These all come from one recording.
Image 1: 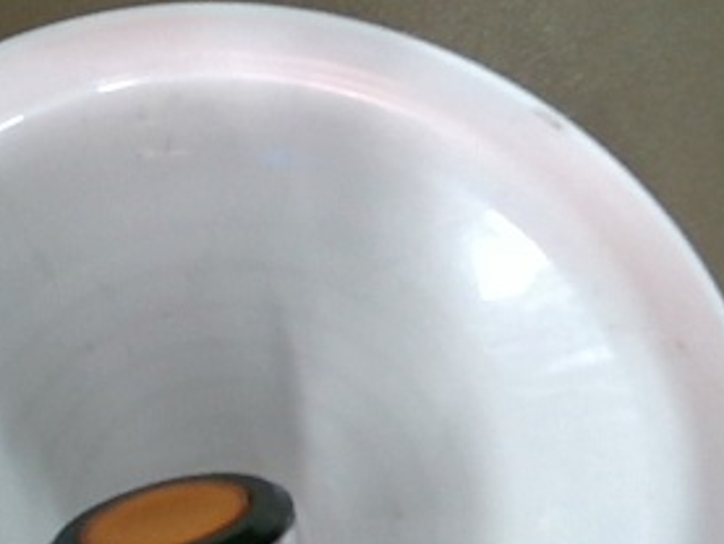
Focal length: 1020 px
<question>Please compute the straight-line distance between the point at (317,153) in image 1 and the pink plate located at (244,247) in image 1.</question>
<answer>About 2.0 cm</answer>
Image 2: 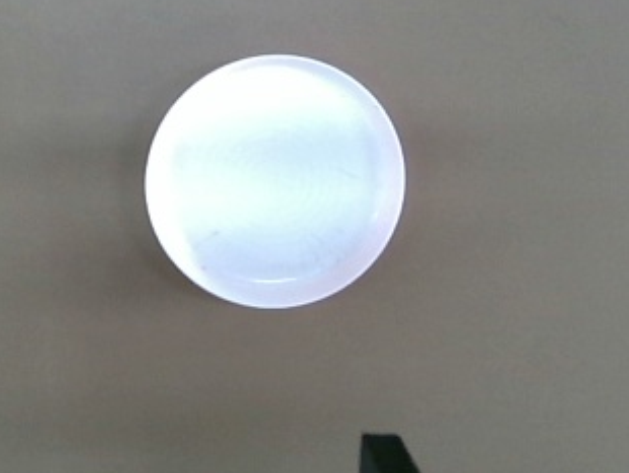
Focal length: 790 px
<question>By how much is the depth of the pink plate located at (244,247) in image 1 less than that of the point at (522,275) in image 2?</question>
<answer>45.8 cm</answer>
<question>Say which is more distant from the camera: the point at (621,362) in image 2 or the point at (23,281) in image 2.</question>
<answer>The point at (621,362) in image 2</answer>
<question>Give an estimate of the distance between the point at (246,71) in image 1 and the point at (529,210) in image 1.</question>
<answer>About 5.1 cm</answer>
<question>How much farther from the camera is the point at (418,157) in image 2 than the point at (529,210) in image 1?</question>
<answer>42.4 cm</answer>
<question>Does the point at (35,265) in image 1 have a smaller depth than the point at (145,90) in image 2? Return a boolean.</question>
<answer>True</answer>
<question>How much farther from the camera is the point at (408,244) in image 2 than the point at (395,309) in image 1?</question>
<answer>43.5 cm</answer>
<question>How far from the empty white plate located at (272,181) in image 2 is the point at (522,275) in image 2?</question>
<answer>About 20.4 cm</answer>
